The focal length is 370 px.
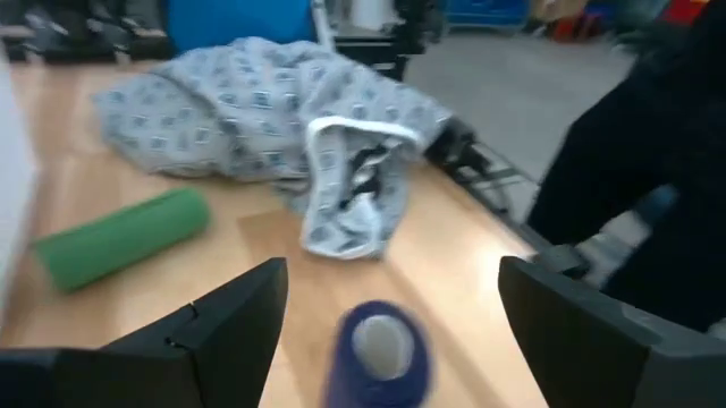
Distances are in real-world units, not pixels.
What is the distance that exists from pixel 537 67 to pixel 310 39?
419.5 cm

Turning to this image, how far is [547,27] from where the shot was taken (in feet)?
16.764

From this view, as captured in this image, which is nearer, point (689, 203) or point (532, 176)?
point (689, 203)

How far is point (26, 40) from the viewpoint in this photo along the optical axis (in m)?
0.534

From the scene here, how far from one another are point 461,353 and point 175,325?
0.716 ft

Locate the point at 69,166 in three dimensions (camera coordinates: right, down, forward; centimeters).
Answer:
(-28.4, -4.0, 35.0)

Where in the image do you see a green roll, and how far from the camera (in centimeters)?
(123, 237), 24.8 centimeters

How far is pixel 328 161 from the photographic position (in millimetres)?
313

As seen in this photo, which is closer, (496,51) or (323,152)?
(323,152)

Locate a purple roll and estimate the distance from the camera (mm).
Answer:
[378,354], 120 mm

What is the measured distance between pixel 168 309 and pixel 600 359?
24.9 centimetres

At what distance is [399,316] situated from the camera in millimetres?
131

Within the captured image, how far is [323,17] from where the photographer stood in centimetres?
64.9

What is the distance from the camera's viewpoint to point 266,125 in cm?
31.3

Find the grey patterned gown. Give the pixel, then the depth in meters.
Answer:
(272, 129), 0.315 meters

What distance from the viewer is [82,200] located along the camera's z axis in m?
0.314

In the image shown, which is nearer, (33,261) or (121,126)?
(33,261)

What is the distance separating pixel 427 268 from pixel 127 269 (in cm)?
22.6

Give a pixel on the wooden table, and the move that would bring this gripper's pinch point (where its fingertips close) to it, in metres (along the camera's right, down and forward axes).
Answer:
(477, 245), offset (0.091, 0.015, 0.222)

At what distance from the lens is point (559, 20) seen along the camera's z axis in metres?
5.061

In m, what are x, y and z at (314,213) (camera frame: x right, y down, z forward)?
(-0.040, 0.005, 0.289)
